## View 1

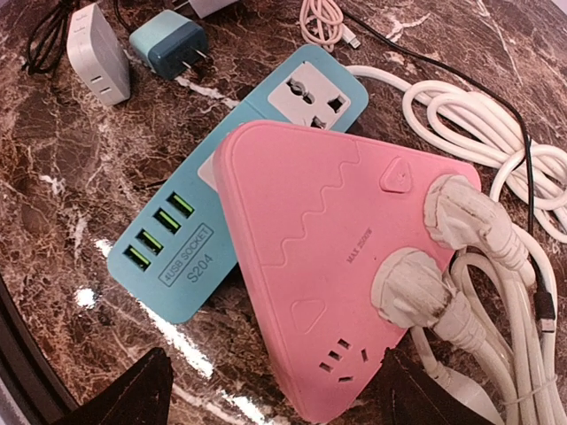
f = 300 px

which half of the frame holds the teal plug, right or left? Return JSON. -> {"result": "left"}
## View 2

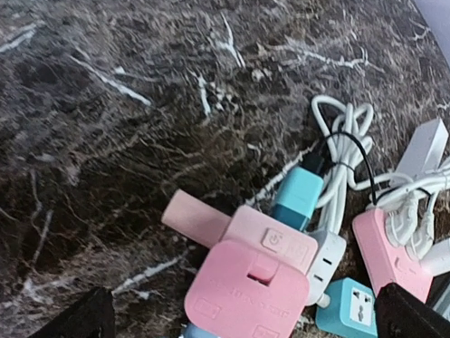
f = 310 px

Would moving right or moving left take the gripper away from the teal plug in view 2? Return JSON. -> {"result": "left"}
